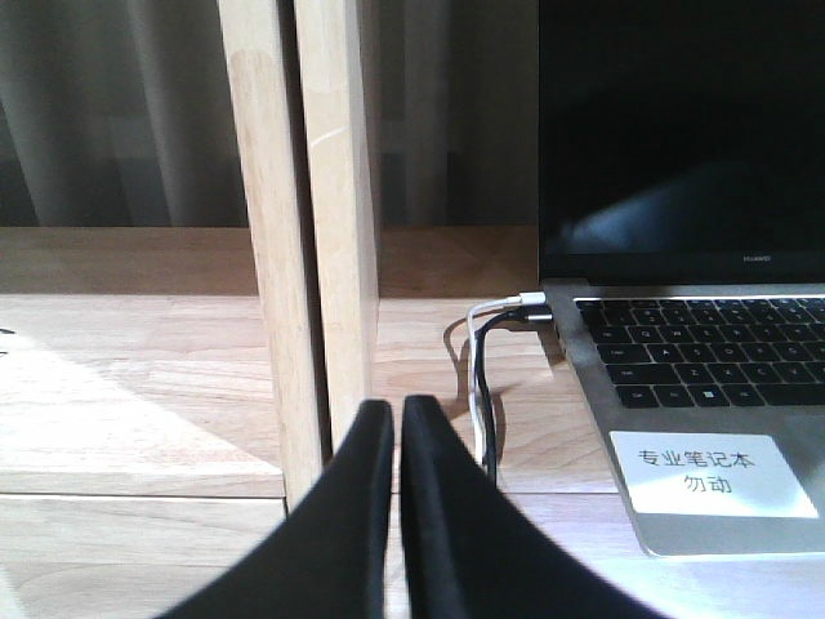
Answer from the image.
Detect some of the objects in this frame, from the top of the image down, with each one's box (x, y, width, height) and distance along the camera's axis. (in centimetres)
- gray laptop: [539, 0, 286, 556]; 44.5 cm
- white cable: [465, 291, 80, 175]; 43.3 cm
- black cable: [474, 310, 51, 174]; 31.7 cm

